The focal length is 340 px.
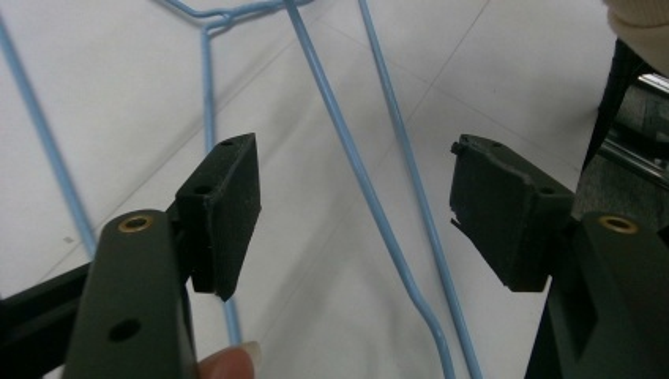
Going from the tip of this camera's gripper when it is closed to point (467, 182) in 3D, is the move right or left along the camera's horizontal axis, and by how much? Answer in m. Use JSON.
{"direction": "right", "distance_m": 0.036}

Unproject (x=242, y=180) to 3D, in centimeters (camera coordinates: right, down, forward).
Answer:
(-2.5, -0.2, 9.4)

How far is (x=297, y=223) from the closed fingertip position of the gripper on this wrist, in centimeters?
7.2

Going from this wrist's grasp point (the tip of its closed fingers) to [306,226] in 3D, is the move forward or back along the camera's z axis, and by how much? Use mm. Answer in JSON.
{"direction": "forward", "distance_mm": 64}

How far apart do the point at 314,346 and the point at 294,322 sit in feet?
0.044

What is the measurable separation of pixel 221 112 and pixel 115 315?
15.8cm

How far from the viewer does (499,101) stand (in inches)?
8.96

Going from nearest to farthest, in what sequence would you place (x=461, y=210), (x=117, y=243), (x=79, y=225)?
1. (x=117, y=243)
2. (x=461, y=210)
3. (x=79, y=225)

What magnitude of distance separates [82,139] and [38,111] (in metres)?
0.030

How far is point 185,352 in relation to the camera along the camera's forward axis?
5.0 cm

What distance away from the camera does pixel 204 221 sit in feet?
0.249

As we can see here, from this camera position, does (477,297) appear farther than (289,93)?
No

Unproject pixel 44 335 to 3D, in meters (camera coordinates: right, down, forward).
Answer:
(-0.053, 0.026, 0.062)

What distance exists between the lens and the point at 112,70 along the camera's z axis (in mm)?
195

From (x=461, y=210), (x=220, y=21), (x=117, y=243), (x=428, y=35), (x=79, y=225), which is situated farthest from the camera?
(x=428, y=35)

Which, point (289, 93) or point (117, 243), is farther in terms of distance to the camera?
point (289, 93)

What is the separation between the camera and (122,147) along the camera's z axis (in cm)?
17.6

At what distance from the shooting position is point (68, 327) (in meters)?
0.065

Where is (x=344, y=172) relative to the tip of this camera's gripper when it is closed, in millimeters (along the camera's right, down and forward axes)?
(1, -5, 80)

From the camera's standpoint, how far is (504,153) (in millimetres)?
95

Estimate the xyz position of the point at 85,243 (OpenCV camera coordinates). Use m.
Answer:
(-0.111, 0.024, 0.152)

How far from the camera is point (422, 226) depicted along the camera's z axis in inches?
7.12

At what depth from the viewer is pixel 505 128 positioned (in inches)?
8.61

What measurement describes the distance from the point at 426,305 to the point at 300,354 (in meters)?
0.063

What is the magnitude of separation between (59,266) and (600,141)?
31.8 centimetres

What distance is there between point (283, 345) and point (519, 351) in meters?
0.110
